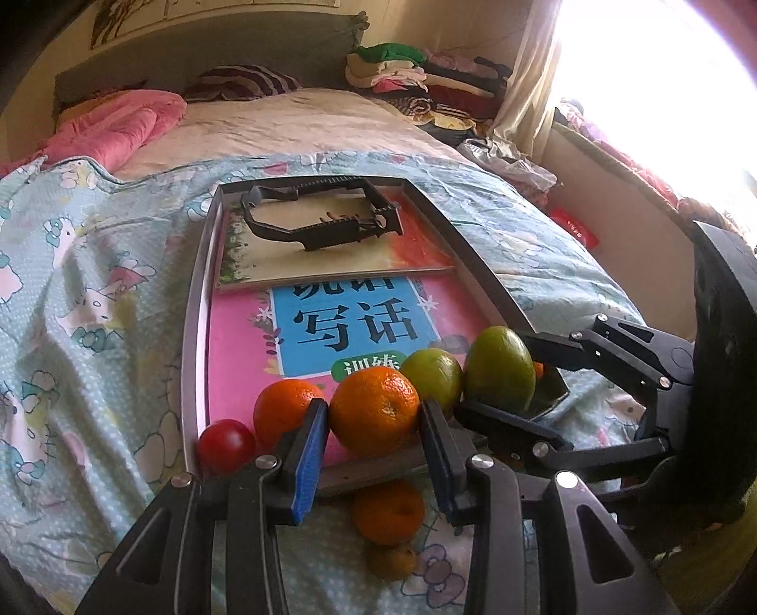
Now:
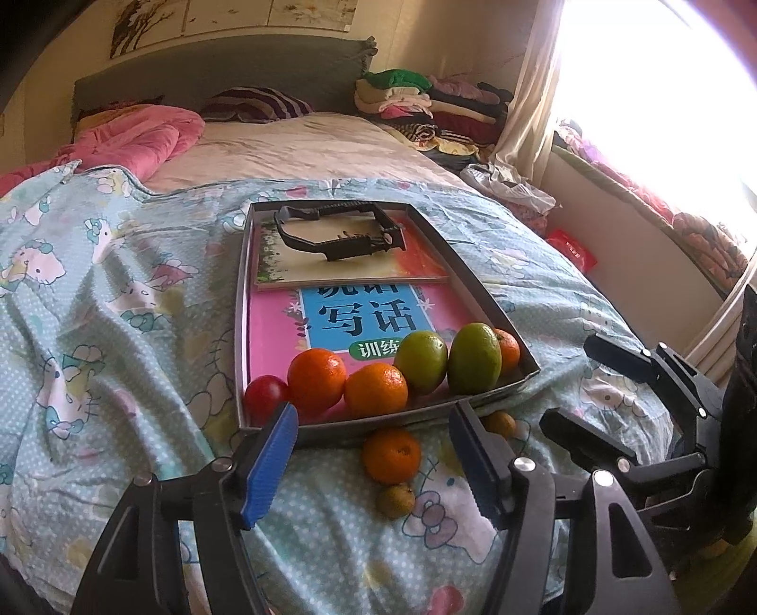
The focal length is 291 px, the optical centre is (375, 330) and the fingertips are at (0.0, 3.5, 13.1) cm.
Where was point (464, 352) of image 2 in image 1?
[483, 369]
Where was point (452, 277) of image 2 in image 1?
[459, 267]
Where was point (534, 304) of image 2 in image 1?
[554, 299]
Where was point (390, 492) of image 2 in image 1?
[386, 556]
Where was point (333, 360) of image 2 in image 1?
[308, 393]
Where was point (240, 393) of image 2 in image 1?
[190, 444]
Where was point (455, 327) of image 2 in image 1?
[464, 332]
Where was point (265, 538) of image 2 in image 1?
out of view
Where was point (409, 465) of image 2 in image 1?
[409, 526]
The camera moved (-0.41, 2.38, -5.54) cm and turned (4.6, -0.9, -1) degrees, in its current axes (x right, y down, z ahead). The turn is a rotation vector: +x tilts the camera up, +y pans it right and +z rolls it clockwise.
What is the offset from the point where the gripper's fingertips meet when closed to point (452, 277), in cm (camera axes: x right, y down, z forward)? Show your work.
In image 1: (459, 267)
Lens distortion: small
With the camera's turn undone = (459, 267) rotated by (-4.6, 0.9, 1) degrees = (464, 292)
Shift in y = 292 - 277 = 15 px
Pixels from centre = 292 - 330 = -38 px
Depth = (focal length * move down - pixels from centre * move ahead) / shift = (291 * 2.38 - (-38) * (-5.54)) / 15 = (692.58 - 210.52) / 15 = 482.06 / 15 = 32.1 cm
Right of the camera ~ 8.8 cm
Down from the camera ~ -6.0 cm
Offset = (right, down, depth) - fingertips = (8.8, -6.0, 32.1) - (0.0, 3.5, 13.1) = (8.8, -9.5, 19.0) cm
Between the fingers? no
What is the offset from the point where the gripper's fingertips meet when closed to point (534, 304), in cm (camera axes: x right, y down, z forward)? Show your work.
In image 1: (554, 299)
Lens distortion: too large to triangulate
Estimated depth ~ 30.6 cm
Right of the camera ~ 18.8 cm
Down from the camera ~ -3.1 cm
Offset = (right, down, depth) - fingertips = (18.8, -3.1, 30.6) - (0.0, 3.5, 13.1) = (18.8, -6.6, 17.5) cm
Between the fingers? no
